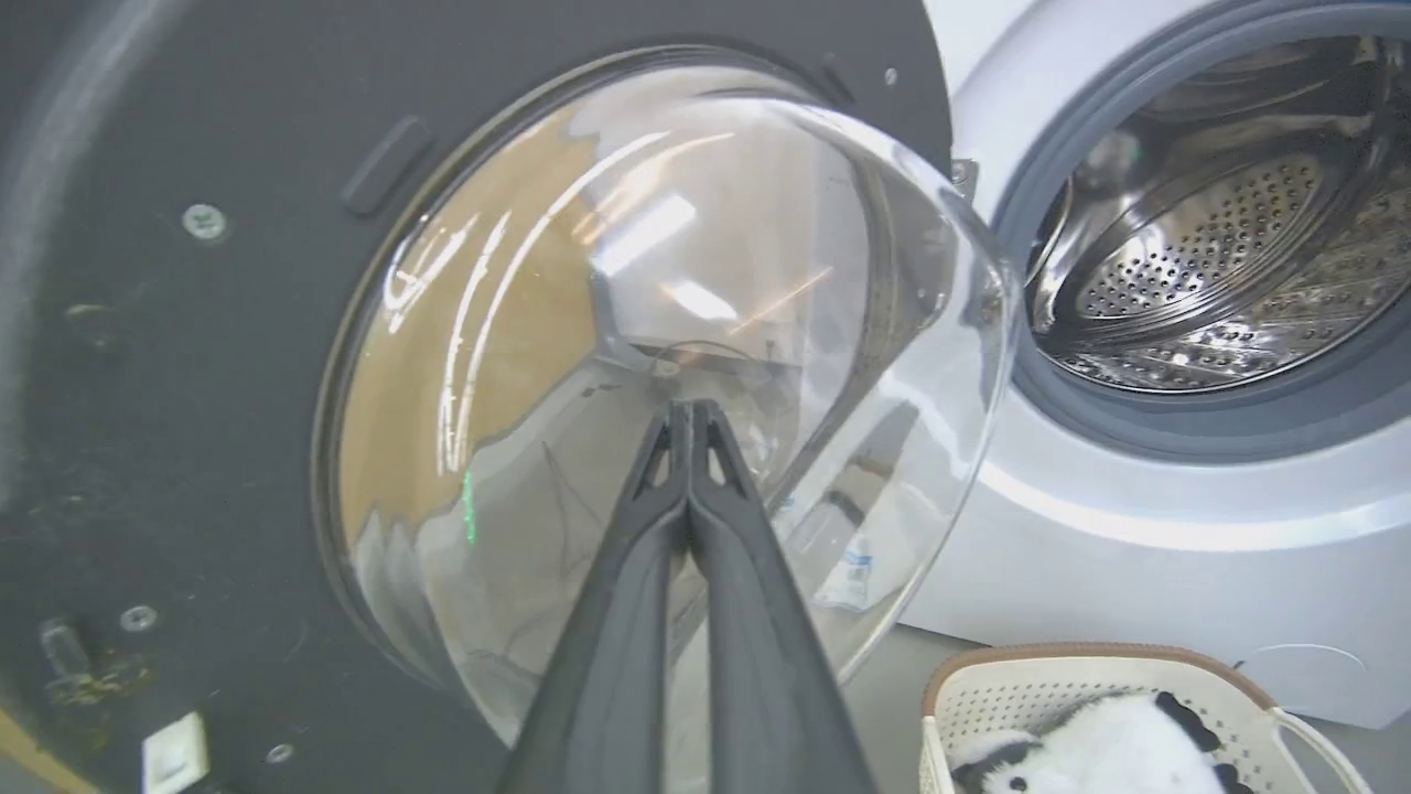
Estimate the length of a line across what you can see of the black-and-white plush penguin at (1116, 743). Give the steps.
True size: about 20.5 cm
Edge pixels: (965, 743), (1219, 743)
Size in pixels = 1219 - 965 = 254 px
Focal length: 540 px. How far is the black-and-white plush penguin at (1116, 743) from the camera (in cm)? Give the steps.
Distance from the camera = focal length * true size / size in pixels = 540 * 20.5 / 254 = 43.6 cm
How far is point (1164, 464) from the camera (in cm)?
43.6
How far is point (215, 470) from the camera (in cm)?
13.8
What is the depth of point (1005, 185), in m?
0.374
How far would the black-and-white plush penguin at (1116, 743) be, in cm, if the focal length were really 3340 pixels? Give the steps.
Distance from the camera = focal length * true size / size in pixels = 3340 * 20.5 / 254 = 269.6 cm
